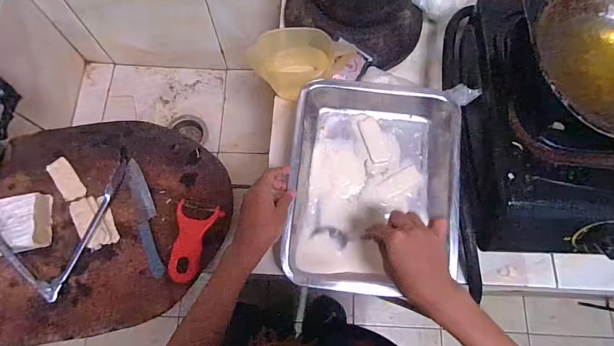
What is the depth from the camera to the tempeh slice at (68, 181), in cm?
53.2
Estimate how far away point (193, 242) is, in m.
0.50
